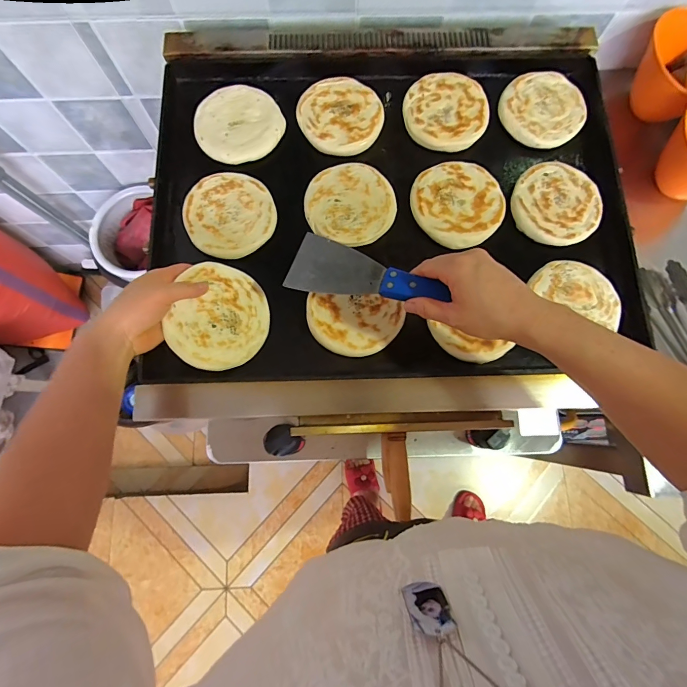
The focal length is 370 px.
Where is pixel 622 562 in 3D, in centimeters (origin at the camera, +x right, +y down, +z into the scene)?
(20.1, 15.8, 26.9)

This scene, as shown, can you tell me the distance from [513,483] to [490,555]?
3.910 ft

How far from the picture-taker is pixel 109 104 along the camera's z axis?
30.73 inches

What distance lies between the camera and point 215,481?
1.378 metres

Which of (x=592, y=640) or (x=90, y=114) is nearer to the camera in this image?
(x=592, y=640)

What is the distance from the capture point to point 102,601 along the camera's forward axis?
266mm

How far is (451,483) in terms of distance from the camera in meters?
1.306

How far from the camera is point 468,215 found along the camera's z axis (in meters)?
0.520

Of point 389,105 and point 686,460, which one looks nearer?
point 686,460

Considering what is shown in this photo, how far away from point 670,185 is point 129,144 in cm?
110.2

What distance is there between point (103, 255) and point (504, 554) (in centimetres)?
108.9

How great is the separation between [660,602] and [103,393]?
17.49 inches

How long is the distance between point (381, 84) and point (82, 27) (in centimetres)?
51.1

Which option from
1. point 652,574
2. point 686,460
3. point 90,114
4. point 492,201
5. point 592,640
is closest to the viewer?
point 592,640

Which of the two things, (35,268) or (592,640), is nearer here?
(592,640)

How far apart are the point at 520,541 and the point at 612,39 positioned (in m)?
0.877

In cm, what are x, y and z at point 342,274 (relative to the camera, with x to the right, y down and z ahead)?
(-0.1, -7.6, 41.0)

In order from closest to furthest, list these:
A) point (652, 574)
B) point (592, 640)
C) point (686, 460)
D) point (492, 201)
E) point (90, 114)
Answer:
point (592, 640) → point (652, 574) → point (686, 460) → point (492, 201) → point (90, 114)

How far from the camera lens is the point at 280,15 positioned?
2.025 feet

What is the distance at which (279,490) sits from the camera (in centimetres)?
126.8

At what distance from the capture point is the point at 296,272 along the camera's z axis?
0.418 m

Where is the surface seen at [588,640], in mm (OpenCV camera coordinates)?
(128, 155, 194)

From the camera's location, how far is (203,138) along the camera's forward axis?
551 mm
